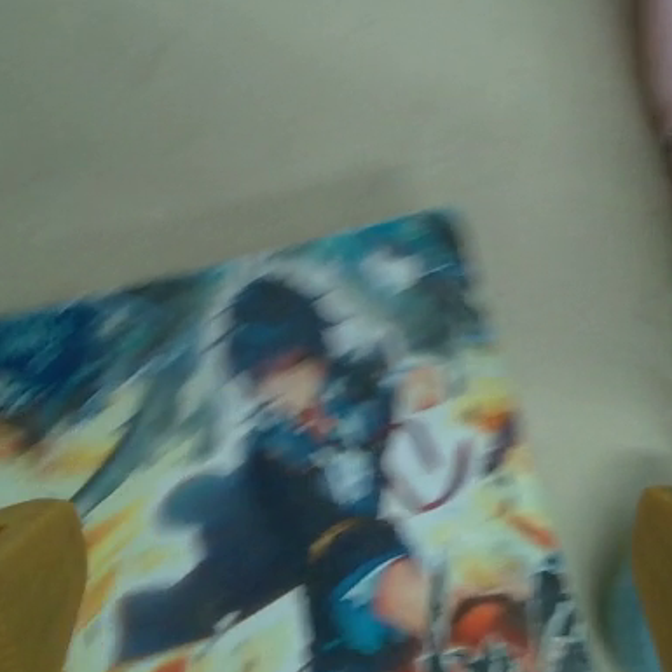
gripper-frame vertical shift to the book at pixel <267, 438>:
down: 3.7 centimetres
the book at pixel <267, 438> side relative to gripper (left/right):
left
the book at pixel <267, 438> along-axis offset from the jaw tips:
6.5 centimetres
